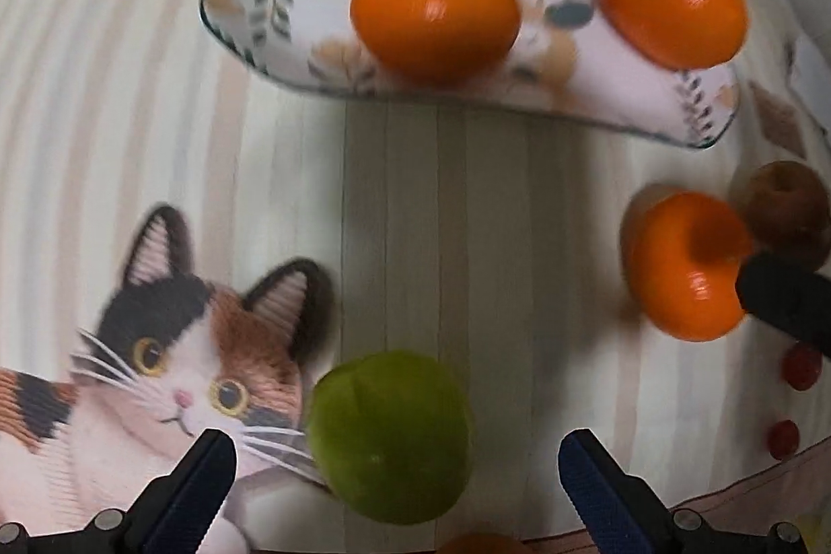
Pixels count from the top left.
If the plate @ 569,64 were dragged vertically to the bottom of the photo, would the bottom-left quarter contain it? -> No.
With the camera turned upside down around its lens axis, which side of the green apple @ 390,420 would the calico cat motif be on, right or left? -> Right.
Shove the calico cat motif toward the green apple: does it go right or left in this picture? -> Right.
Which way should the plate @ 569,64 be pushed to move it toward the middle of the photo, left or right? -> Left.
